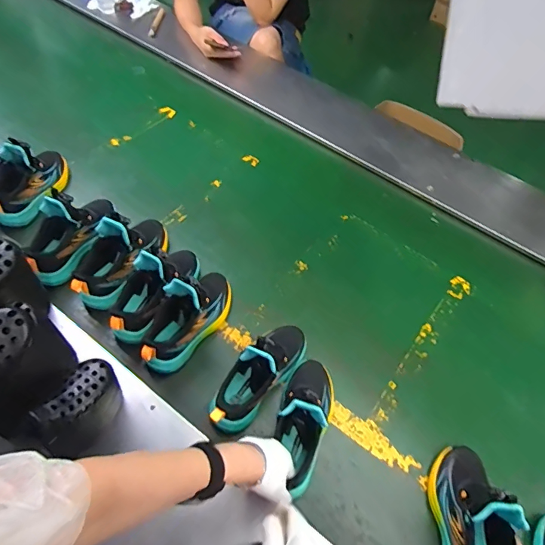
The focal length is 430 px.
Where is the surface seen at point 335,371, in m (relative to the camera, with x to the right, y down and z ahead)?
(0.119, 0.186, 0.810)

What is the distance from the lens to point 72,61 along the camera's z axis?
1420 millimetres

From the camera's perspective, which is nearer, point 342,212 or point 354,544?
point 354,544

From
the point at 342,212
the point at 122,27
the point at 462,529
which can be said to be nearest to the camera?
the point at 462,529

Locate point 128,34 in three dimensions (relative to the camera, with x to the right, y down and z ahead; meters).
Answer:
(-0.485, -0.803, 1.453)

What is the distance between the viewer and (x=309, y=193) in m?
1.05

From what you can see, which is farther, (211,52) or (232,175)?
(211,52)

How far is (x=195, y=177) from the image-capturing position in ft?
3.45

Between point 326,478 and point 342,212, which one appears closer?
point 326,478

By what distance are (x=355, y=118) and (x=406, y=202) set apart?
357 millimetres

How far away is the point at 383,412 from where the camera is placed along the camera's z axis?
75.9 cm

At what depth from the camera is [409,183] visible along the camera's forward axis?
108.1 cm

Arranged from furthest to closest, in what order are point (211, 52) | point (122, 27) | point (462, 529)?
point (122, 27)
point (211, 52)
point (462, 529)

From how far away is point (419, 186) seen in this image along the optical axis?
107.7 cm

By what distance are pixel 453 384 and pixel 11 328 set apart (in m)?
0.73

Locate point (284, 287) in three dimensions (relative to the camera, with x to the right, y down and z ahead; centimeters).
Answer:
(2.6, 3.1, 90.3)

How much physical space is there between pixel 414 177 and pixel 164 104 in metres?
0.72

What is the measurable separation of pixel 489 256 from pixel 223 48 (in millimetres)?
930

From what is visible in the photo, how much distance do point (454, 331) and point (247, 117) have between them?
75.7 centimetres

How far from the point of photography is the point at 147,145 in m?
1.10

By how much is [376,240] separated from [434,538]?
585 millimetres

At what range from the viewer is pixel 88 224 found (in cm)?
86.1

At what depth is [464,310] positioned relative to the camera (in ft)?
2.96
